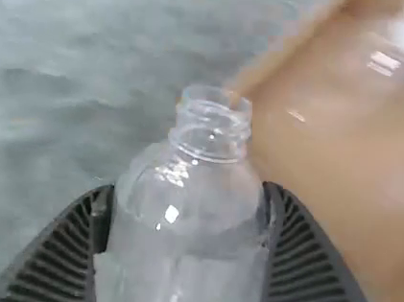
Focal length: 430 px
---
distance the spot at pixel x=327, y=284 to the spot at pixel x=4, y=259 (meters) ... 0.196
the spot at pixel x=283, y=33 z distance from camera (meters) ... 0.303
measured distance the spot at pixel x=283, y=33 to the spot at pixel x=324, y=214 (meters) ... 0.127
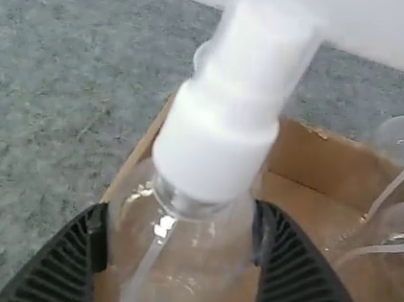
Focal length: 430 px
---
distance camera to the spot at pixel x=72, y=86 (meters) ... 0.305
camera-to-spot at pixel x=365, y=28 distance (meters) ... 0.400
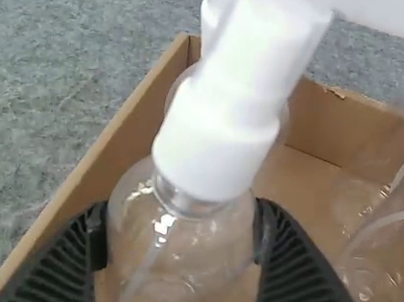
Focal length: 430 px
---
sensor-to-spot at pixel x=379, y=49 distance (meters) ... 0.330
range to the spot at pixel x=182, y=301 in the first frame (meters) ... 0.129
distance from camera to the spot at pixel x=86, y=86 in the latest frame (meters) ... 0.247
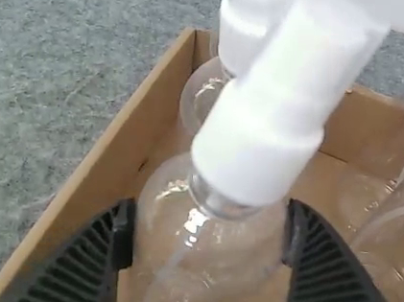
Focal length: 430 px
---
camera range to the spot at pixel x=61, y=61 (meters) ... 0.273
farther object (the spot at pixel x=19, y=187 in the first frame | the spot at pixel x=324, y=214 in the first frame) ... spot at pixel x=324, y=214 in the first frame
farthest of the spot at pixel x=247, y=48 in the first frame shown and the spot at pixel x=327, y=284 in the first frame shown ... spot at pixel x=247, y=48 in the first frame shown
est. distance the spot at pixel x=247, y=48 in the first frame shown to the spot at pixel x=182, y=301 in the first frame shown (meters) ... 0.203
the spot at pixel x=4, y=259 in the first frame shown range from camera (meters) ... 0.234
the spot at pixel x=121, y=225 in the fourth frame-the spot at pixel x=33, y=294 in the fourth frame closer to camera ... spot at pixel x=33, y=294 in the fourth frame
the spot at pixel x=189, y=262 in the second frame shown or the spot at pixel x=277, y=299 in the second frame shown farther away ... spot at pixel x=189, y=262 in the second frame shown
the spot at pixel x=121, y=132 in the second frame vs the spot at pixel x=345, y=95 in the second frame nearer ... spot at pixel x=121, y=132 in the second frame
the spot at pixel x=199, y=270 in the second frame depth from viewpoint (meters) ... 0.130
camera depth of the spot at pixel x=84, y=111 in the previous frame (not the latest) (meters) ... 0.237
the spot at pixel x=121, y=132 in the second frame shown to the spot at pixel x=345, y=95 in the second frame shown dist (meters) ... 0.193
